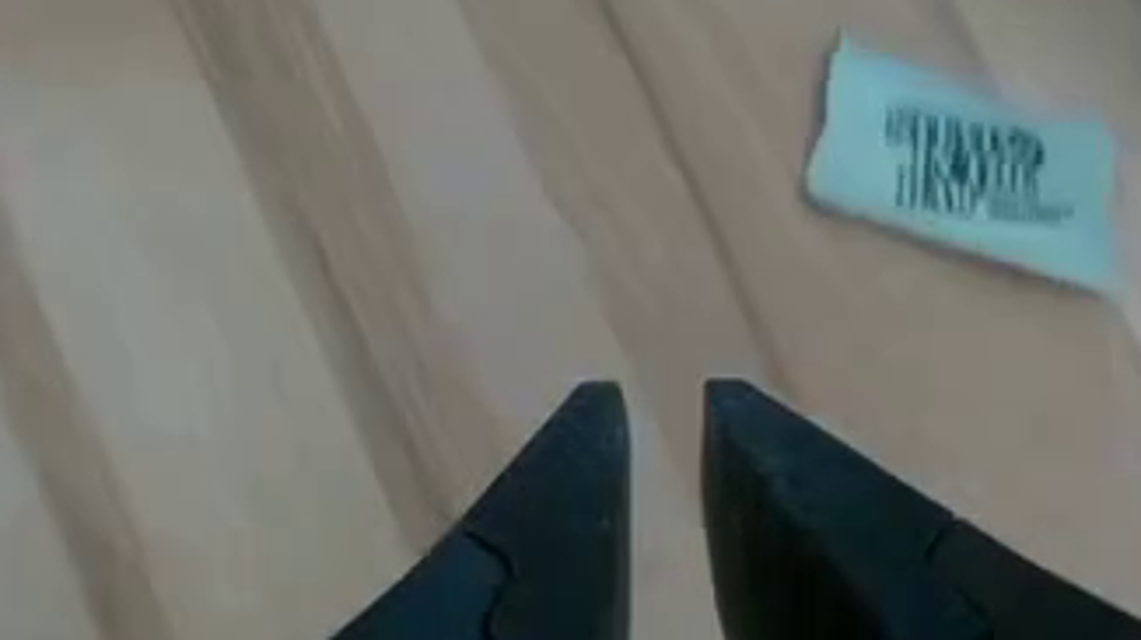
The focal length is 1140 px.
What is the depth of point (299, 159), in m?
0.20
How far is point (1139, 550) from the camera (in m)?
0.21
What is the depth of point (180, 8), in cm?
20.3
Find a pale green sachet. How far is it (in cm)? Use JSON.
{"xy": [936, 166], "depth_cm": 21.9}
